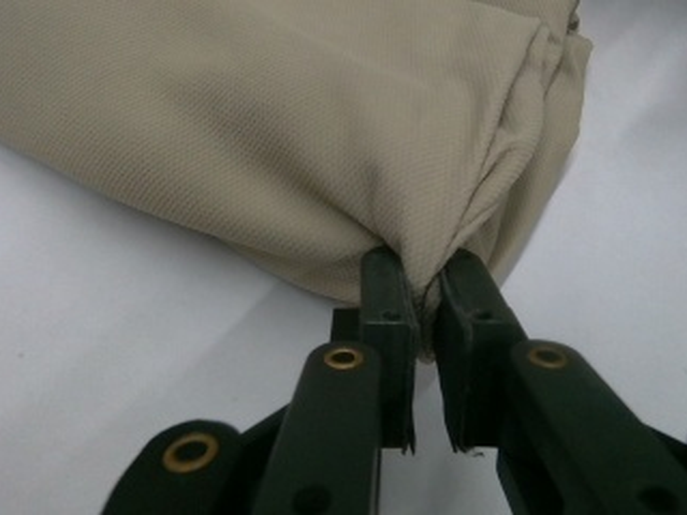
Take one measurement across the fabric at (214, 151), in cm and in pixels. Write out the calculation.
Actual size ≈ 15.1 cm
Edges: (20, 151), (567, 151)
Apparent size = 567 - 20 = 547 px
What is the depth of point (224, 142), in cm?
10.3
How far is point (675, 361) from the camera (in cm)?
12.6
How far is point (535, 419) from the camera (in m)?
0.061
